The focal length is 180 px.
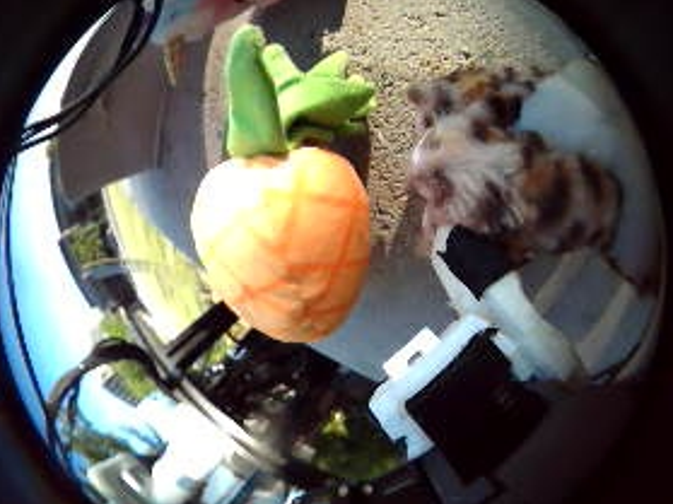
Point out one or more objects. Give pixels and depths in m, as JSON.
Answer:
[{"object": "orange plush vegetable", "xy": [285, 237], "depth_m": 0.047}]

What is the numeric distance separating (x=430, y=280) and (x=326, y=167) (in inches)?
4.01

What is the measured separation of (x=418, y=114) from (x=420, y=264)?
0.286 ft

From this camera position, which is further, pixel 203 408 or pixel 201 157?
pixel 203 408

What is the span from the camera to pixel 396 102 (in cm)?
7.6

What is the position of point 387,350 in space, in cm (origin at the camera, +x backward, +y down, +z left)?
(-17.2, 10.2, -5.3)

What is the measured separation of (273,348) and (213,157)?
42.9 centimetres

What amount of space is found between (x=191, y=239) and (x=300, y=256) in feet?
0.981

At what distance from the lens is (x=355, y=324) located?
171 mm

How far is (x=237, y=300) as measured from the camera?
0.192 ft

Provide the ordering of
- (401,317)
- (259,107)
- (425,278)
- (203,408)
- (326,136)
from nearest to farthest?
(259,107) < (326,136) < (425,278) < (401,317) < (203,408)

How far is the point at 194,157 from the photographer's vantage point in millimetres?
154

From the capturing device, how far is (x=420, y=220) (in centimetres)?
10.1

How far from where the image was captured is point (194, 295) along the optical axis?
2.051 m

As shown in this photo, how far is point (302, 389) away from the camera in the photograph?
0.885ft

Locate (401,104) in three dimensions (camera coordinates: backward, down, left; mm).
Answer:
(-76, -75, -34)

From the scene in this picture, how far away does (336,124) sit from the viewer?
6.2 centimetres

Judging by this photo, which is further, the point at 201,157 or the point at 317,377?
the point at 317,377
